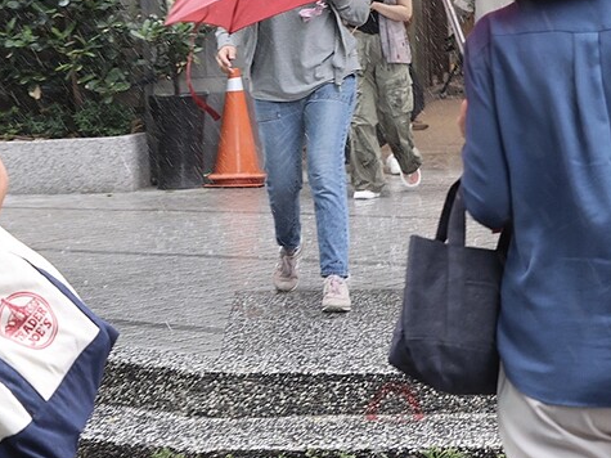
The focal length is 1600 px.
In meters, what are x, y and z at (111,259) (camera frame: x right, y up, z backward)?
(-1.09, -0.17, -8.97)

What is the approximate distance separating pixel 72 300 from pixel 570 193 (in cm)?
93

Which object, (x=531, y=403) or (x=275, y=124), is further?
(x=275, y=124)

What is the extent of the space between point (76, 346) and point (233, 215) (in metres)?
7.72

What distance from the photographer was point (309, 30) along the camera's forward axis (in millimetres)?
7049

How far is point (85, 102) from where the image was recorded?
11985mm

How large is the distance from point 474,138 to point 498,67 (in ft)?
0.42

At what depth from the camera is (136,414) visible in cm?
606

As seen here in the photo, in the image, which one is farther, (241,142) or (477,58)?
(241,142)

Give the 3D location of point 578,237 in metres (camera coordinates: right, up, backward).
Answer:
(0.46, -0.01, -2.75)

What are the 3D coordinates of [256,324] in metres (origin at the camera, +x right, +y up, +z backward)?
(-0.21, -0.42, -6.99)

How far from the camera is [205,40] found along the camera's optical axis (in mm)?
12368

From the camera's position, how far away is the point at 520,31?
278cm

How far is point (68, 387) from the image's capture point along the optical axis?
2.87 meters

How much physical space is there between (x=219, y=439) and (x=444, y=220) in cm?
283

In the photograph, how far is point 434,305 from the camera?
9.41ft

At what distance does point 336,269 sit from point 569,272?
440cm

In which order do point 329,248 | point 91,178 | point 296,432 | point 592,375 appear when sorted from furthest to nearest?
point 91,178 → point 329,248 → point 296,432 → point 592,375

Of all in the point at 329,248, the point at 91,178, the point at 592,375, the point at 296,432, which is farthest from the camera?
the point at 91,178

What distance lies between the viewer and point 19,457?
9.00 feet

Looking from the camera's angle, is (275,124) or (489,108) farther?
(275,124)

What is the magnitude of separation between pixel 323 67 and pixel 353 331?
46.3 inches

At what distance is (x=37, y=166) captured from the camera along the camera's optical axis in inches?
465
